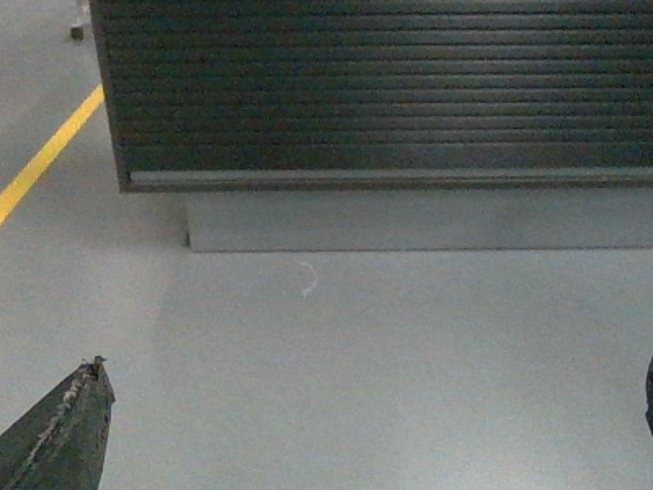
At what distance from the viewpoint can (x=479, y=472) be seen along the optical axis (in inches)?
31.32

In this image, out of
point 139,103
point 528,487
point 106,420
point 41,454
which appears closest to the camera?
point 41,454

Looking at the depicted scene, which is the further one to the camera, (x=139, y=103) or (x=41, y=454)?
(x=139, y=103)

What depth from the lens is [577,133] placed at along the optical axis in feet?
3.387

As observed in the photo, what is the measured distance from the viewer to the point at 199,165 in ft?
3.426

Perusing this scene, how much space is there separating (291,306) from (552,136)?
50.1 centimetres

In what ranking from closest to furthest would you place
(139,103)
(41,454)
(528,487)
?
(41,454) → (528,487) → (139,103)

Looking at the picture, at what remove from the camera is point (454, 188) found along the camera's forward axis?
3.487ft

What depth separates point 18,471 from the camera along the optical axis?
75mm

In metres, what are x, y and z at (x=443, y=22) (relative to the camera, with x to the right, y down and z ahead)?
(0.165, -0.318, 0.936)

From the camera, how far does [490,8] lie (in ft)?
3.048

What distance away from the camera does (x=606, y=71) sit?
38.42 inches

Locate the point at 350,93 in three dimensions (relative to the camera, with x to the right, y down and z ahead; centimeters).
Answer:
(3.5, -22.7, 98.8)

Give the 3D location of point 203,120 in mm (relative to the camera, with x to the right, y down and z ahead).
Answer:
(-189, -192, 1005)

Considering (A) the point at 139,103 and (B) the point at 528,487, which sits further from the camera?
(A) the point at 139,103

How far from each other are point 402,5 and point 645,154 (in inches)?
18.03

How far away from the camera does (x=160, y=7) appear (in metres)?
0.921

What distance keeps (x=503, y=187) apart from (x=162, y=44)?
0.570 metres

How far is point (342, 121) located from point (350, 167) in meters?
0.076

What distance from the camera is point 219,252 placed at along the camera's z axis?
48.59 inches

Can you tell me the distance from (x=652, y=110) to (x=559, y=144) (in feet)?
0.469

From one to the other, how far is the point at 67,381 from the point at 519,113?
0.996 meters

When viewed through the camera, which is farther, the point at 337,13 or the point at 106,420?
the point at 337,13
